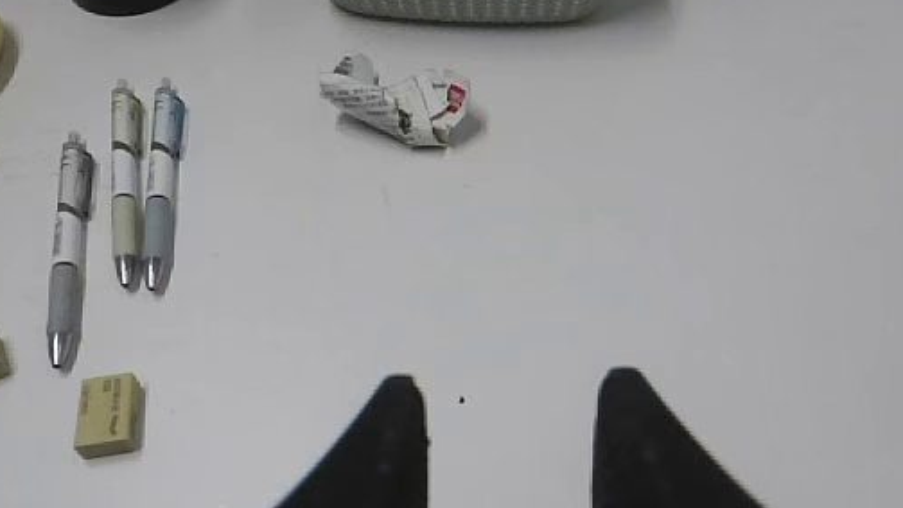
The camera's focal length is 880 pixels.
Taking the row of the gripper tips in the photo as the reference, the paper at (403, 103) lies above it.
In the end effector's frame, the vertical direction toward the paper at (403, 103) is down.
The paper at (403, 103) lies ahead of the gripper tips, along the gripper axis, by 335 millimeters.
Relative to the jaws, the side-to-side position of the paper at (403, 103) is 50 millimeters left.
